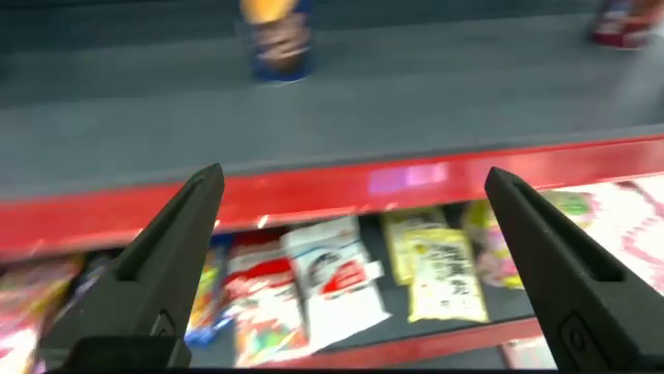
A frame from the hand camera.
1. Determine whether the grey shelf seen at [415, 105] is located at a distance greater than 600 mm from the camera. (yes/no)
No.
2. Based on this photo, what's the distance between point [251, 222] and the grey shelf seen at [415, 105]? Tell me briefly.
~195 mm
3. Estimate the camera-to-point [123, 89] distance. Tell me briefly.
Around 379 mm.
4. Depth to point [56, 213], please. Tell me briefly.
Somewhere near 257 mm.
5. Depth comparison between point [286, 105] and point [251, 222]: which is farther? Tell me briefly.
Point [286, 105], it's more distant.
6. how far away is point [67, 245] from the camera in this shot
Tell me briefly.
265 mm.
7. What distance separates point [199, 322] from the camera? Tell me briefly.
It's about 578 mm away.
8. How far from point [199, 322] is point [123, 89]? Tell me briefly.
About 390 mm.
